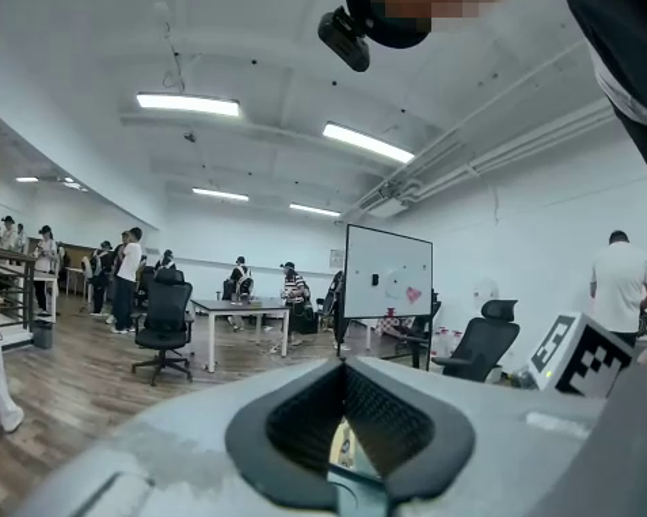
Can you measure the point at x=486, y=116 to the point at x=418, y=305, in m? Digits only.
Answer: 2.69
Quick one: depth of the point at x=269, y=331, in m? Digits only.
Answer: 3.98
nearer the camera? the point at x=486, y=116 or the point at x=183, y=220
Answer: point at x=486, y=116
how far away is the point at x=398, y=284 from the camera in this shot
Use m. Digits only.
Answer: 2.04
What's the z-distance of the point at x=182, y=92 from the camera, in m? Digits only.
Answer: 1.61
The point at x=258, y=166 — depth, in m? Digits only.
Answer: 3.82
